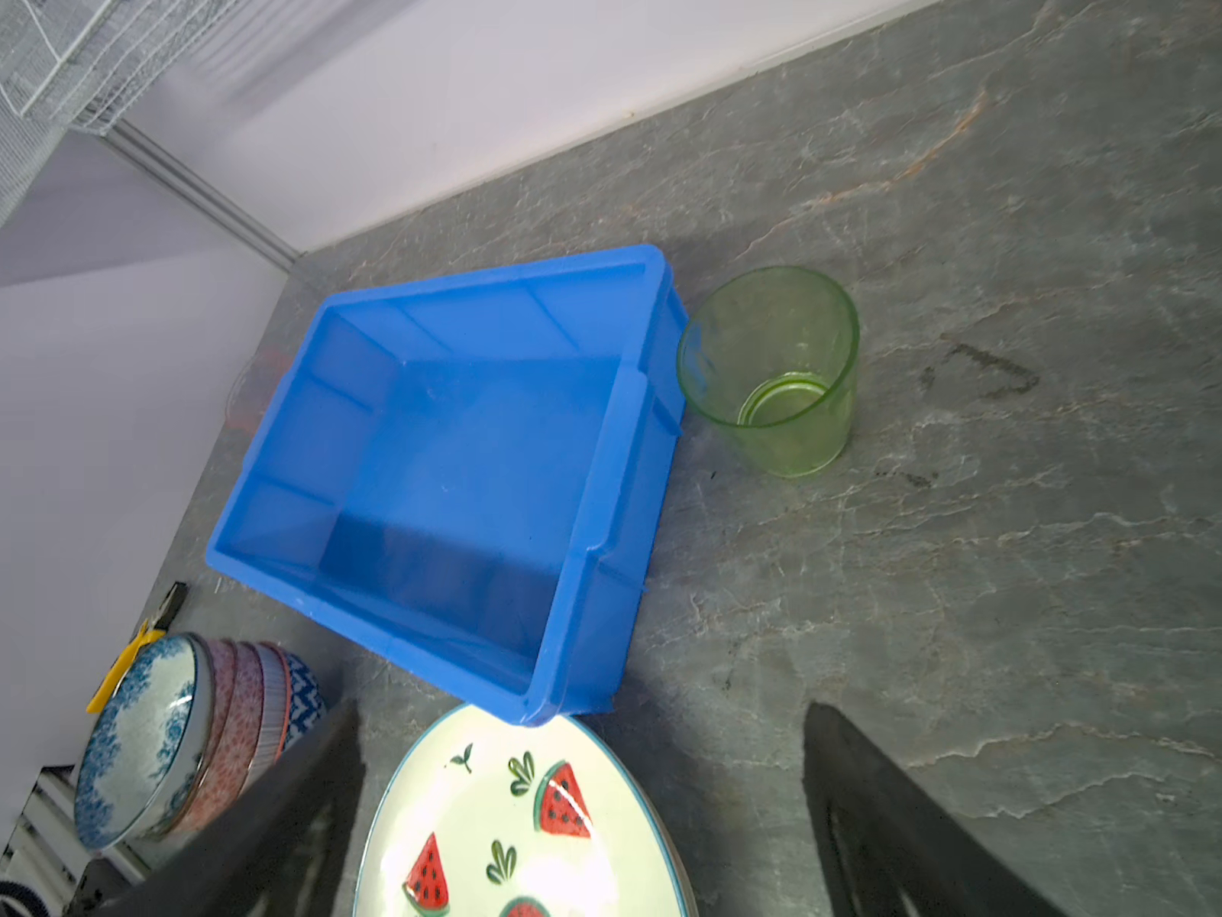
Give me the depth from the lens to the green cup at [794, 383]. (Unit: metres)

0.319 meters

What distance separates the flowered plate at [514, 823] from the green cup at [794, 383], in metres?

0.284 meters

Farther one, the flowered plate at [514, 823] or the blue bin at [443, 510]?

the blue bin

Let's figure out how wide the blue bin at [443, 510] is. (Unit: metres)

0.244 meters

